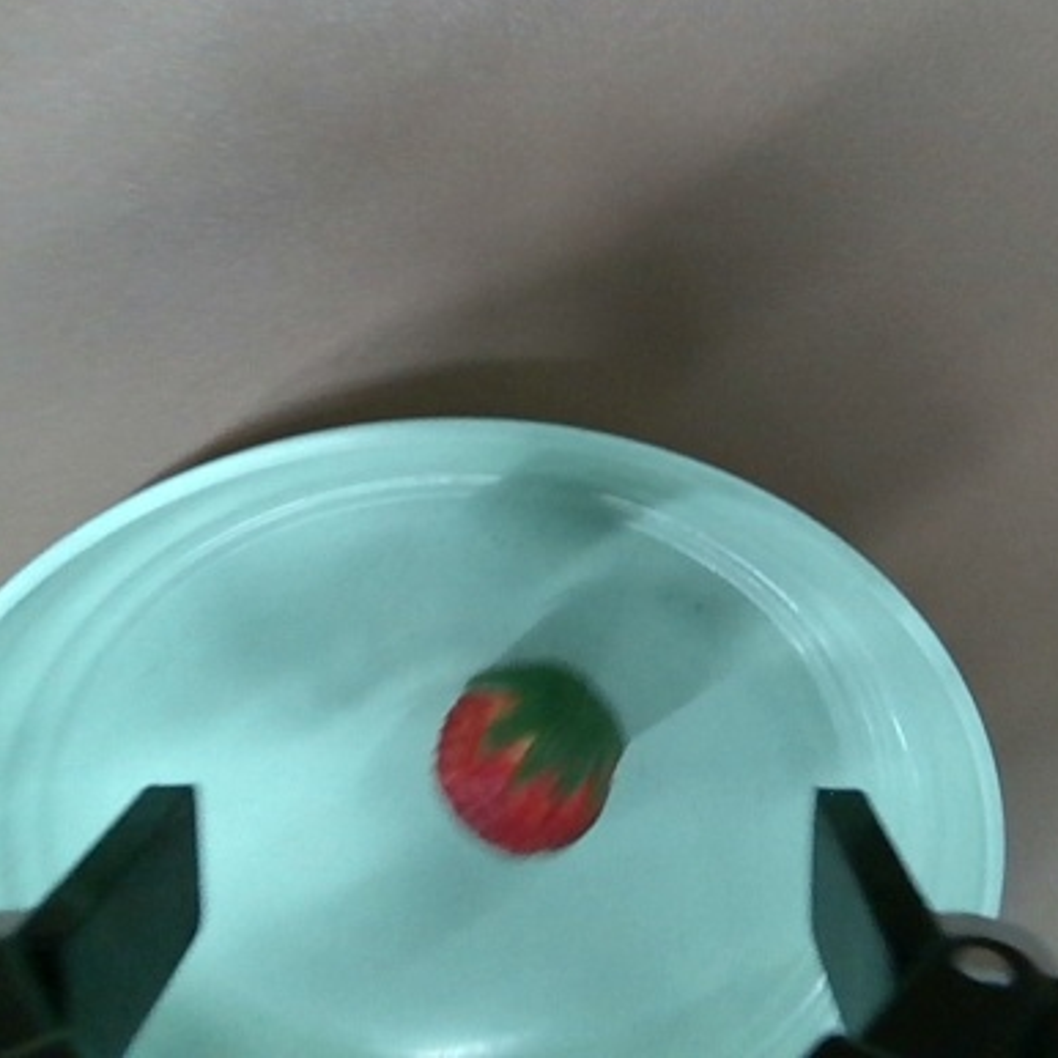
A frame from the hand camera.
Q: Along the viewing direction, how far away is the pale mint-green round plate?
A: 0.188 meters
Q: need width of the strawberry
A: 0.030 meters
Q: Where along the depth axis is the strawberry, counting from the camera?
A: 0.174 meters
